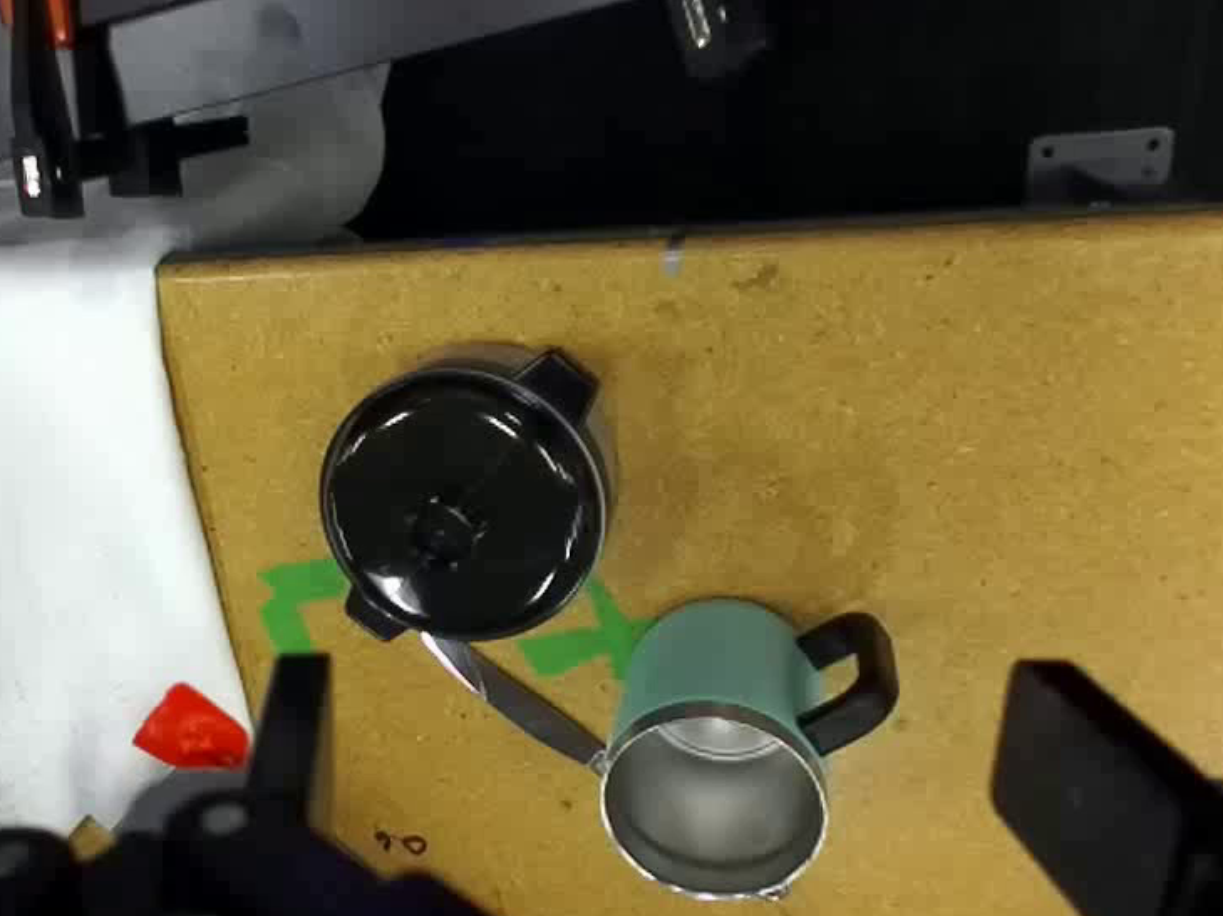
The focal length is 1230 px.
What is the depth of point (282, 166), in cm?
83.0
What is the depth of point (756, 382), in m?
0.535
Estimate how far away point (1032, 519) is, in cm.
53.0
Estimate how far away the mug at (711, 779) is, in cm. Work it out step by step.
Real size ~ 12.8 cm
Opposite edges: (658, 882), (791, 626)
Size in the image = sqrt((791 - 658)**2 + (882 - 626)**2) = 288 px
Depth = focal length * real size / size in the image = 1230 * 12.8 / 288 = 54.7 cm
